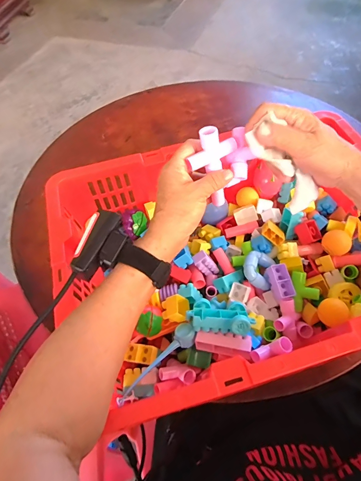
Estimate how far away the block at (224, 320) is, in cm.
40.6
